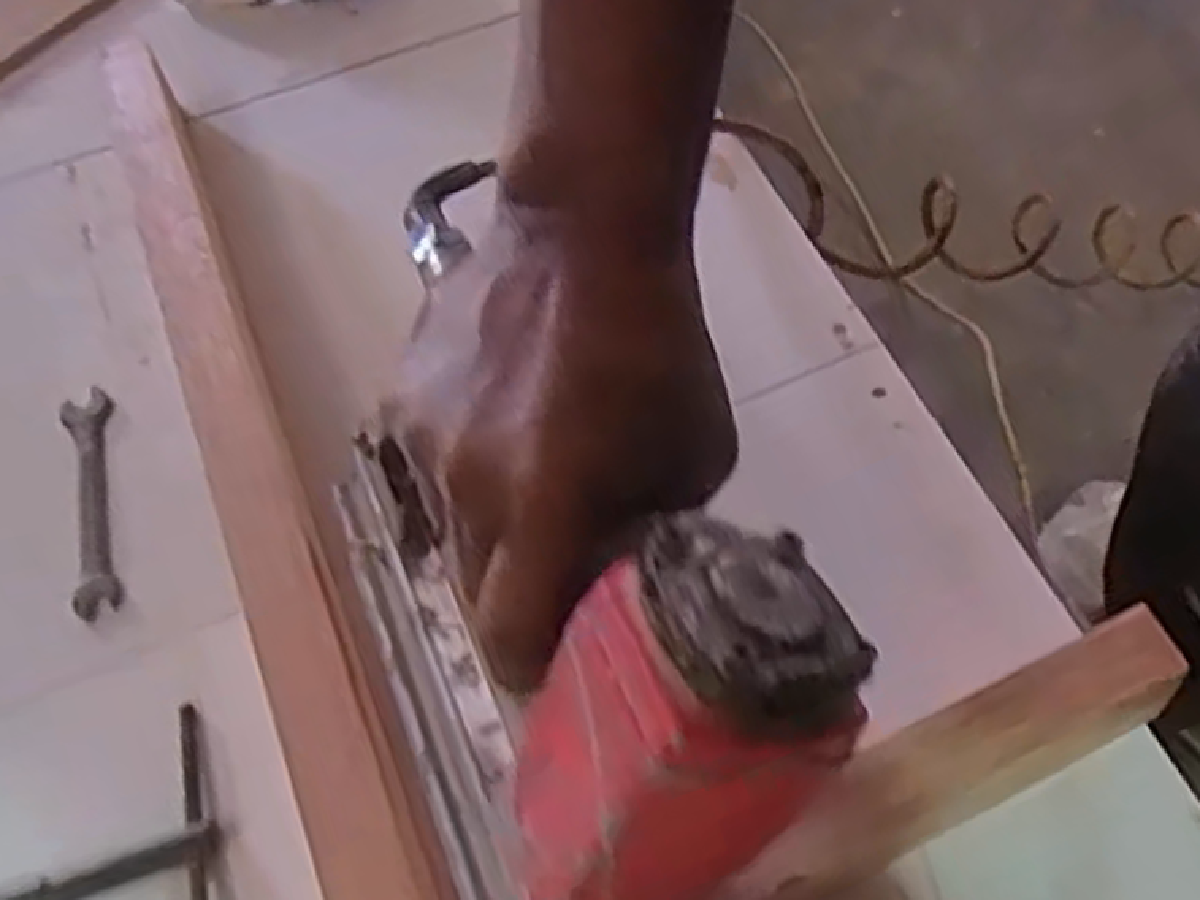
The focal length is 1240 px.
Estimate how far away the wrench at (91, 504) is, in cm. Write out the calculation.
Edges: (87, 395), (97, 621)
Actual size across the line of sight: about 9.7 cm
Size in the image = sqrt((97 - 87)^2 + (621 - 395)^2) = 226 px
Distance from the camera = focal length * actual size / size in the image = 1240 * 9.7 / 226 = 53.2 cm
